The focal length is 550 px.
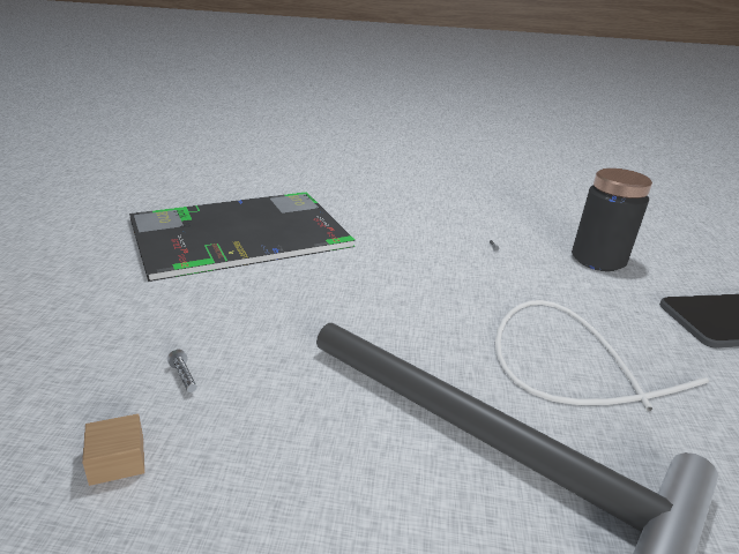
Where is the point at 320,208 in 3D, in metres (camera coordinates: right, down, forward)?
(-0.064, -0.089, 0.717)

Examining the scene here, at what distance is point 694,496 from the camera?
339 mm

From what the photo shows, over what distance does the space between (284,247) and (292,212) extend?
0.096 m

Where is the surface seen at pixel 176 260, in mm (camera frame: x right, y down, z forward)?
(-204, -18, 575)

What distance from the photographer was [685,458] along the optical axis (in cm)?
36.7

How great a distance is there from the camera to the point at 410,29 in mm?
2649

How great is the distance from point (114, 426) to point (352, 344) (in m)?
0.183

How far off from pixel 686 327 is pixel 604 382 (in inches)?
5.41

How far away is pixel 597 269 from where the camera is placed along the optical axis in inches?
25.03

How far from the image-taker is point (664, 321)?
1.821 ft

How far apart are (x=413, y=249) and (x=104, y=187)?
1.450ft

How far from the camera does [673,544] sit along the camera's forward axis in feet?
1.015

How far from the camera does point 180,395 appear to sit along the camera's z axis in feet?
1.364

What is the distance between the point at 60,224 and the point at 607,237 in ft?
2.062

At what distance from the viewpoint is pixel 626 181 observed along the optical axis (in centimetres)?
59.1

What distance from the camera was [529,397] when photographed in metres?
0.444

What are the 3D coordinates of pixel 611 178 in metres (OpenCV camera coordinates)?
(0.255, -0.104, 0.598)
